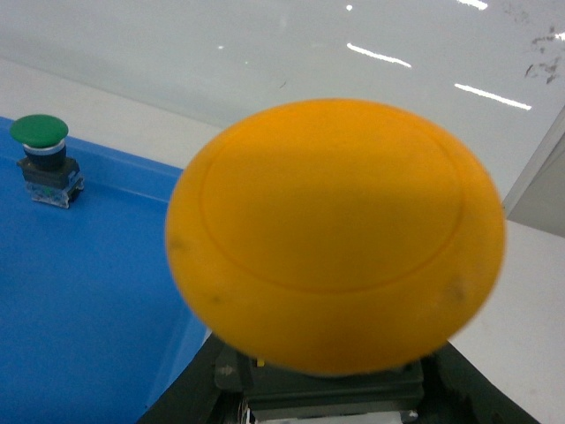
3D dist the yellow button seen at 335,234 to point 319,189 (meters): 0.009
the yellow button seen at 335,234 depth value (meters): 0.059
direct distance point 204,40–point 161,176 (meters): 0.222
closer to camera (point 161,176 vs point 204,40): point 161,176
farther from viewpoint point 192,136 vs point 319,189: point 192,136
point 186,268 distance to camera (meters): 0.059
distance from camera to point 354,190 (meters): 0.063
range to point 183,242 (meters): 0.059
